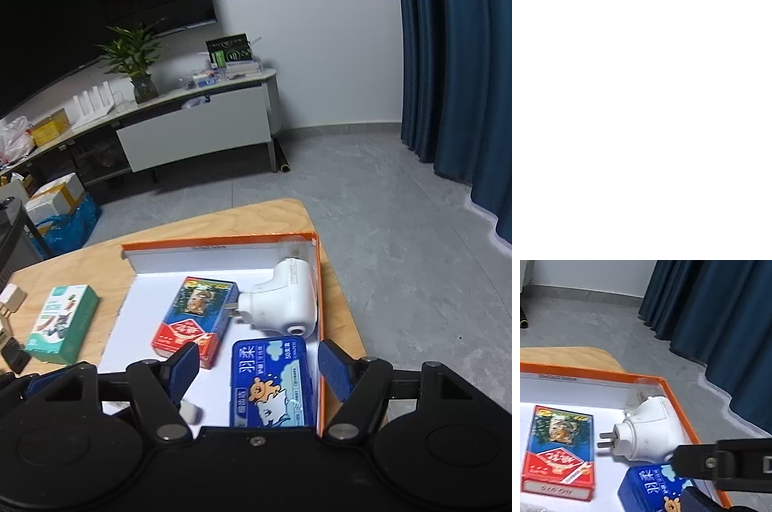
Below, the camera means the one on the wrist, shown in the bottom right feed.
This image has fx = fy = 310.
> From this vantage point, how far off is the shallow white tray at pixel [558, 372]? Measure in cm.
Roughly 30.0 cm
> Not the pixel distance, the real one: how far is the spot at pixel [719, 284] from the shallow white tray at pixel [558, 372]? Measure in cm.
Roughly 117.9 cm
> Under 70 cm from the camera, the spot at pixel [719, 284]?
No
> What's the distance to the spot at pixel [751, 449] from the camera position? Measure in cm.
Roughly 9.8 cm
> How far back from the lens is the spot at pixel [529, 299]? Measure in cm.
Roughly 149.1 cm
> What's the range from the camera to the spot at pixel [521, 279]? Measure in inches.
Roughly 41.3 in
